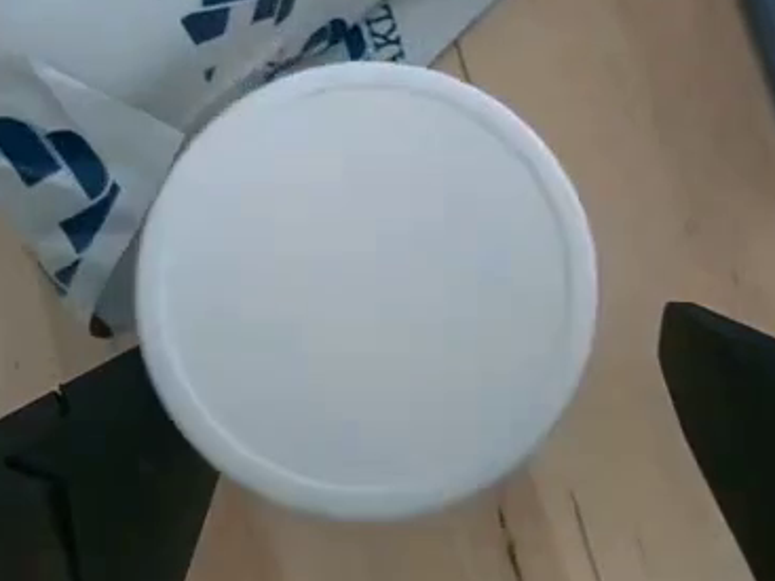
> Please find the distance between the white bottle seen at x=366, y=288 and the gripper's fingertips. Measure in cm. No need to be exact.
5
